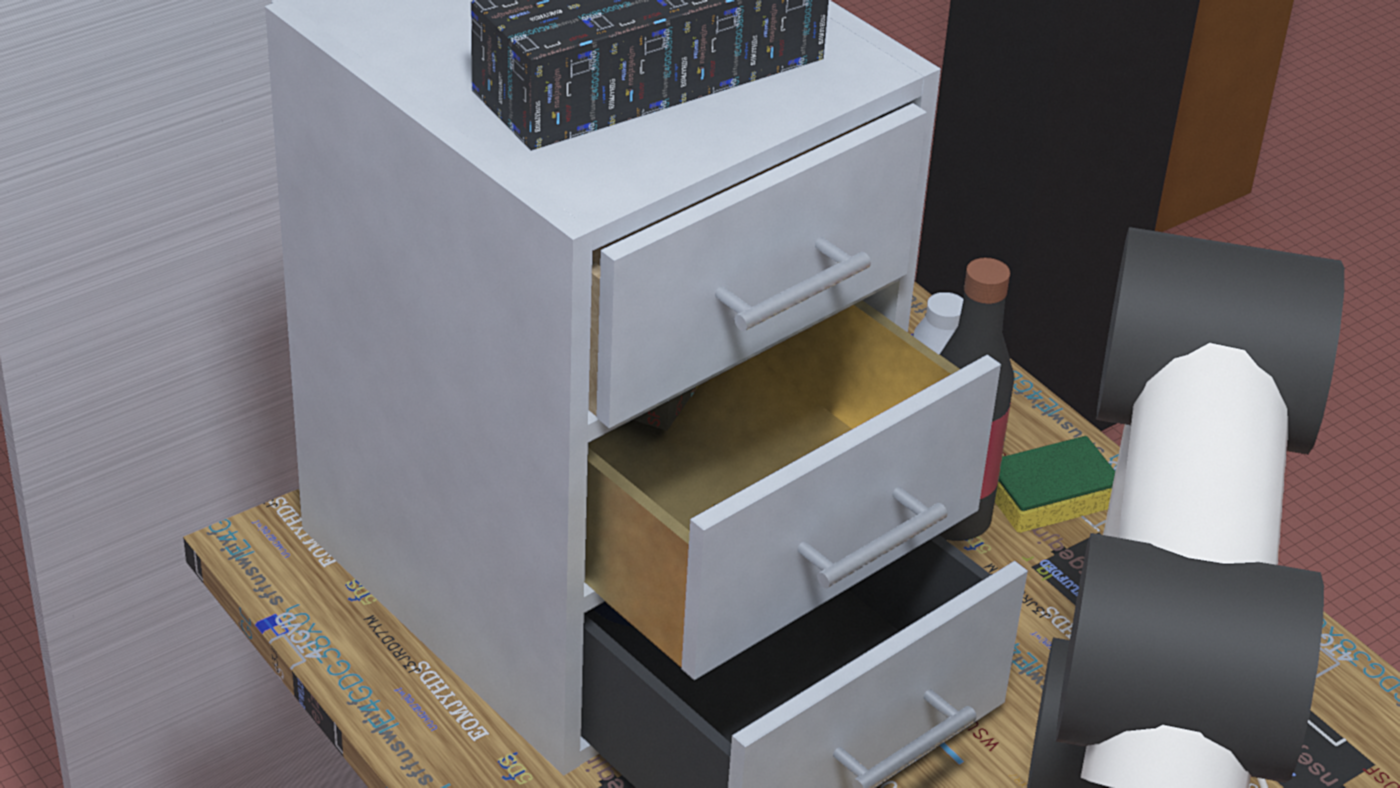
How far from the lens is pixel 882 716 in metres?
1.682

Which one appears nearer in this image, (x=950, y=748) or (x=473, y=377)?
(x=473, y=377)

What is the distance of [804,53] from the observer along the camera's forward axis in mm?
1600

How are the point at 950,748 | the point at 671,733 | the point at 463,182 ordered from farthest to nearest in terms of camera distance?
1. the point at 950,748
2. the point at 671,733
3. the point at 463,182

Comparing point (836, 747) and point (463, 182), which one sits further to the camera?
point (836, 747)

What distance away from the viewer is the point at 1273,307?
1377 mm

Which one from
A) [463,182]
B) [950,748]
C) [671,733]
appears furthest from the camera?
[950,748]

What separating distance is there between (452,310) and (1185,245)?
1.511ft

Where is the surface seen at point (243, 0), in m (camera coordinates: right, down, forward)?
(-0.362, -0.312, 2.058)

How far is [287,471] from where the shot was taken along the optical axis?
2385 mm

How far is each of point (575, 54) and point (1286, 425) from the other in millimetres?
455

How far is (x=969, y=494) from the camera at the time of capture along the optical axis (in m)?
1.709

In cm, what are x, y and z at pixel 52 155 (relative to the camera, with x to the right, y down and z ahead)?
(-50.7, -18.7, 203.0)

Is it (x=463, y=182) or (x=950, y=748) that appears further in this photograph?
(x=950, y=748)

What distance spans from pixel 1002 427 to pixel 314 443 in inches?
19.51

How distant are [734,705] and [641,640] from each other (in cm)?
8.8

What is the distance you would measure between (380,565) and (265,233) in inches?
18.67

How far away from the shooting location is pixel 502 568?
1.691m

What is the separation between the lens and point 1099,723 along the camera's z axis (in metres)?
1.283

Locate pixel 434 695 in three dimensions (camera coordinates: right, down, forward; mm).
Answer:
(-184, 209, 1796)

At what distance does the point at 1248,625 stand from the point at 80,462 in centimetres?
125.0

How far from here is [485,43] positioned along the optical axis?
60.14 inches

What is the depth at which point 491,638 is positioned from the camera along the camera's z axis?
1745 millimetres
